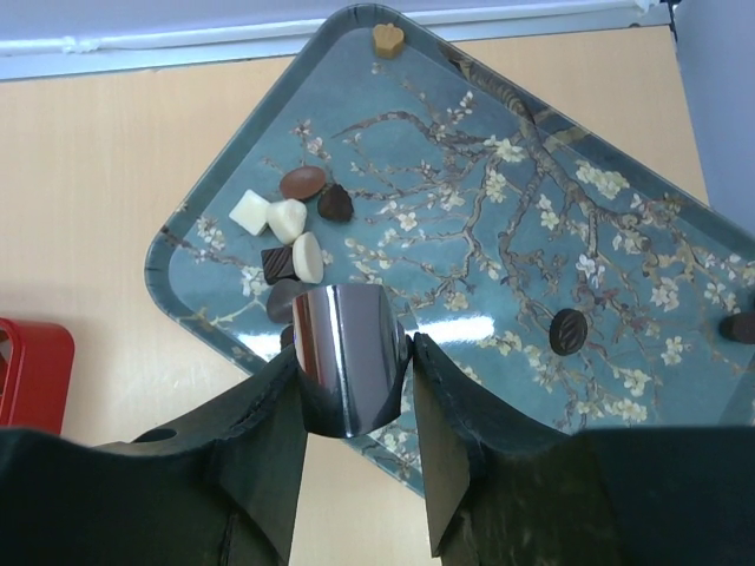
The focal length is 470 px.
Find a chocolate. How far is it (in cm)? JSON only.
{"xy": [302, 183], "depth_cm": 35.5}
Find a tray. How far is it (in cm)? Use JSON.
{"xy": [499, 221], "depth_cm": 37.3}
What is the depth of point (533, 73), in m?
0.401
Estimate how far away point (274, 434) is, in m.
0.091
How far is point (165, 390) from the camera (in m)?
0.354
